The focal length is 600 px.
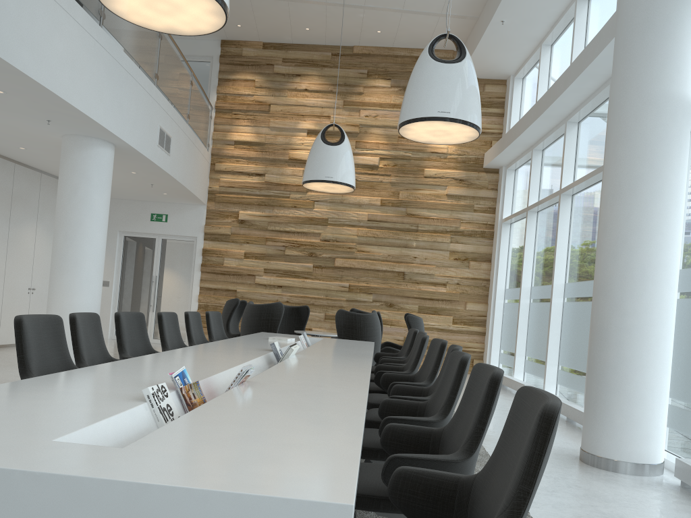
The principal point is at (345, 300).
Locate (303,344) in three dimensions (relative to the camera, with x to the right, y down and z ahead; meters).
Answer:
(-0.48, 0.50, 6.88)

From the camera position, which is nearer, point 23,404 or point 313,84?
point 23,404

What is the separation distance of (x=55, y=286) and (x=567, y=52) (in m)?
8.52

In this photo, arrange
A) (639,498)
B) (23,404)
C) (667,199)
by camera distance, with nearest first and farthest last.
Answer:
(23,404), (639,498), (667,199)

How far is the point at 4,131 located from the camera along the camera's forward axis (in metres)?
7.97

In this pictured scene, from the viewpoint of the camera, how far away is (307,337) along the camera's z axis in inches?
289

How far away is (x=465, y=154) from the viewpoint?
12455 millimetres

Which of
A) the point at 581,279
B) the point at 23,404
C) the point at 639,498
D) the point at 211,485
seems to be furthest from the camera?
the point at 581,279

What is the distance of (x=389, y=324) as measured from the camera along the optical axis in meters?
12.5

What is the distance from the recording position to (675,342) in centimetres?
564

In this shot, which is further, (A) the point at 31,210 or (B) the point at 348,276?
(B) the point at 348,276

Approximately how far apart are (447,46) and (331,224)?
172 inches

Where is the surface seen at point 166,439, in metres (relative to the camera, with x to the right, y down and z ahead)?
(-0.53, 0.41, 1.78)

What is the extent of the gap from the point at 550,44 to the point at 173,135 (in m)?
6.73

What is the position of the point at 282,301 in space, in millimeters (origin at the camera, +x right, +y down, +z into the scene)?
(-1343, 15, 12734)

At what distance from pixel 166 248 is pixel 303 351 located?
341 inches

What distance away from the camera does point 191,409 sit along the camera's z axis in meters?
2.69

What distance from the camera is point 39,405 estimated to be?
2096mm

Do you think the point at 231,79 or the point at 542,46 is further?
the point at 231,79

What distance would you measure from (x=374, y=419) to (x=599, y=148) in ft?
19.3

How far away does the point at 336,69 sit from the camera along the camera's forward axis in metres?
12.7

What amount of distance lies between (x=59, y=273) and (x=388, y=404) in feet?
18.9

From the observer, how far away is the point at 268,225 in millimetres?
12825
